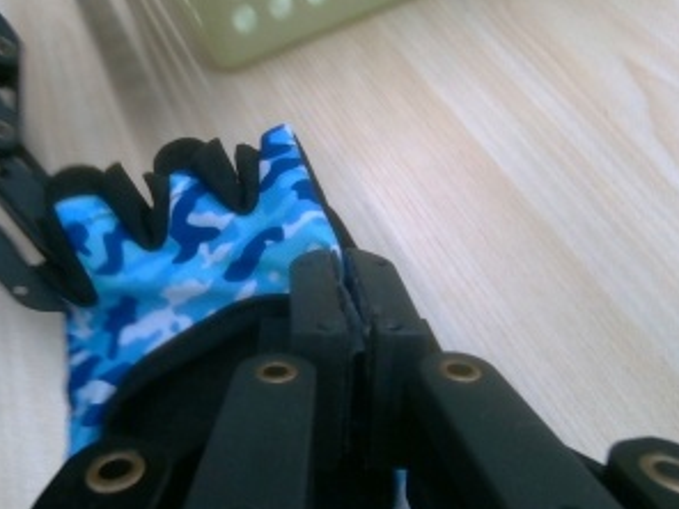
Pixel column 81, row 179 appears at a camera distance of 12.2 centimeters.
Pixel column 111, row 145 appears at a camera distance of 18.8 centimeters.
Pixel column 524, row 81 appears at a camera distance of 19.7 centimeters.
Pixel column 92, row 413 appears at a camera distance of 9.3 centimeters.
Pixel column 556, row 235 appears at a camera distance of 16.6 centimeters.
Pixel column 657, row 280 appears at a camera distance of 15.8 centimeters.
